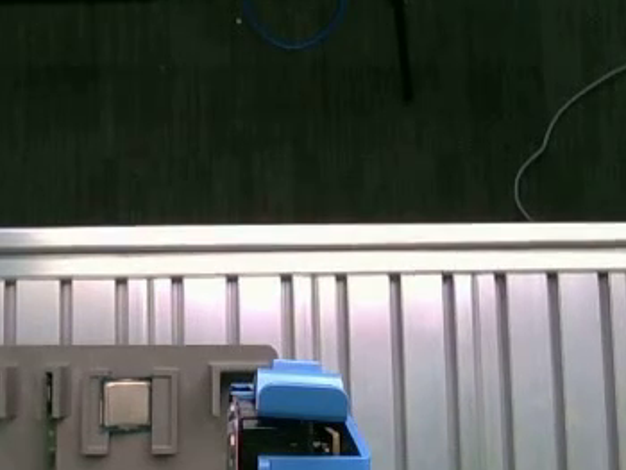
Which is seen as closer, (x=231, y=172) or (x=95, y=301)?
(x=95, y=301)

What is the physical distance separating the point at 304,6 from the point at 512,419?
1128 mm

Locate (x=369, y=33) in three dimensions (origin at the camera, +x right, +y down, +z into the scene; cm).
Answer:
(10.8, -39.8, 148.0)

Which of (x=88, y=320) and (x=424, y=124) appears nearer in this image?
(x=88, y=320)

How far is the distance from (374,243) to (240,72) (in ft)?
3.165

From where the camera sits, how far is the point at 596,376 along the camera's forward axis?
0.537 meters

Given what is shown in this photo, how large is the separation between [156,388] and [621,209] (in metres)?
1.252

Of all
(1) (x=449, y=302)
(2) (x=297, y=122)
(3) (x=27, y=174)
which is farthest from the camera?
(2) (x=297, y=122)

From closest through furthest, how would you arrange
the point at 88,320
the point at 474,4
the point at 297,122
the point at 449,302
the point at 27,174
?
the point at 88,320 → the point at 449,302 → the point at 27,174 → the point at 297,122 → the point at 474,4

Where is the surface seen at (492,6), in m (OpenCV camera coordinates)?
(0.360, -0.459, 1.535)

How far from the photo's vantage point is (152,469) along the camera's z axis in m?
0.468

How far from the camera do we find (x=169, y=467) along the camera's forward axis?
47.0 cm

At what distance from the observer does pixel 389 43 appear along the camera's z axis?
1481mm

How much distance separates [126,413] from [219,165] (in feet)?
3.109

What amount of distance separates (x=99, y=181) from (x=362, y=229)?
923 mm

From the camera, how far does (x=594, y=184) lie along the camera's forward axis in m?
1.487

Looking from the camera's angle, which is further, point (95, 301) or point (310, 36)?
point (310, 36)

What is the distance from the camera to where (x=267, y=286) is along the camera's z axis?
1.691 ft

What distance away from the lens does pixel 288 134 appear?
140.9 cm

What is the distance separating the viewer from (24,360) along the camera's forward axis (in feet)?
1.536

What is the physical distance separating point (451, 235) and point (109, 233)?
0.252 meters

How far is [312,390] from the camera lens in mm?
125

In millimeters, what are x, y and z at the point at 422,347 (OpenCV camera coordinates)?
(80, 83, 523)
